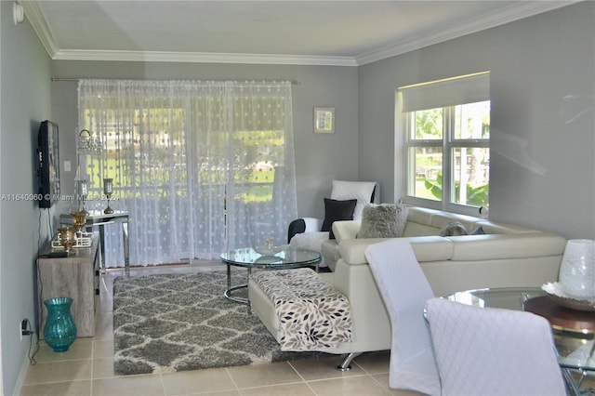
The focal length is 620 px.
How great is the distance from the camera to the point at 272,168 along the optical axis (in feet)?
24.6

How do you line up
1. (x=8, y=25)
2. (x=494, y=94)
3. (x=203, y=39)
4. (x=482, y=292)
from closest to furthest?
1. (x=482, y=292)
2. (x=8, y=25)
3. (x=494, y=94)
4. (x=203, y=39)

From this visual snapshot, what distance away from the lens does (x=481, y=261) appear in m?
3.91

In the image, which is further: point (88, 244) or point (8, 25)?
point (88, 244)

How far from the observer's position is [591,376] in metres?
3.70

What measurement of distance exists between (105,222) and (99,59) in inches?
74.5

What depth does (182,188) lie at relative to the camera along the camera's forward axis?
23.7 feet

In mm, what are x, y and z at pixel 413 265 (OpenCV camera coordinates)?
(574, 334, 3080)

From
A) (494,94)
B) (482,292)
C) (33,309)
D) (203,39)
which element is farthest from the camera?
(203,39)

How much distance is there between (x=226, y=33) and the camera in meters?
5.86

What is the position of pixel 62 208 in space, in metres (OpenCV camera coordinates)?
(-2.59, 0.12, 6.86)

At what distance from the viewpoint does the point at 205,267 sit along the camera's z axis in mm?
7066

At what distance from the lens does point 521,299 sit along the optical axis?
288 centimetres

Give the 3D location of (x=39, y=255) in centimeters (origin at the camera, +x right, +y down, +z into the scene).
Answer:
(-194, 43, 468)

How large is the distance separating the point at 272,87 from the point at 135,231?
7.65 ft

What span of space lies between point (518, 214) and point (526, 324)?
11.0 ft

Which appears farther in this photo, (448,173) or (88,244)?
(448,173)

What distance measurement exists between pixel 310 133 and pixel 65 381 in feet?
15.3

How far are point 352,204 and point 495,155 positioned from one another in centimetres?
202

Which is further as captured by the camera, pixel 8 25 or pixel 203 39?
pixel 203 39

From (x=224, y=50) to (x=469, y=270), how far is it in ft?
13.5

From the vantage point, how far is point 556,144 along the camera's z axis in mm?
4547

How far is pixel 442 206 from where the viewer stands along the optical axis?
20.3 ft
